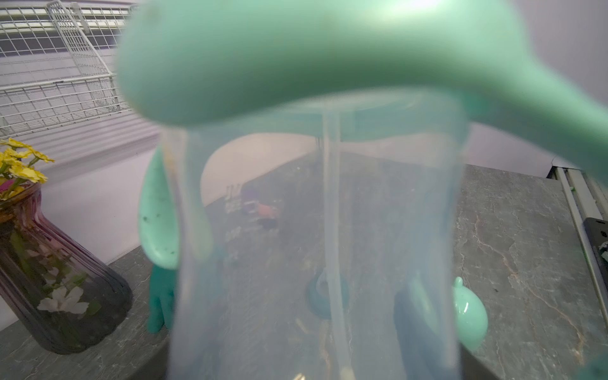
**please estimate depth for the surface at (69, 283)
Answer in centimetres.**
Looks like 27.5 cm.

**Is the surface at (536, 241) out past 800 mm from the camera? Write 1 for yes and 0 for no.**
0

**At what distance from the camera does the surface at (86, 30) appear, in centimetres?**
Roughly 36.5 cm.

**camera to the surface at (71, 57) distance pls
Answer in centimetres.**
36.6 cm, roughly.

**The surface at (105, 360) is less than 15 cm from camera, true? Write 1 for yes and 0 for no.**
0

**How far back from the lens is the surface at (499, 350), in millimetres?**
Roughly 253 mm from the viewpoint.

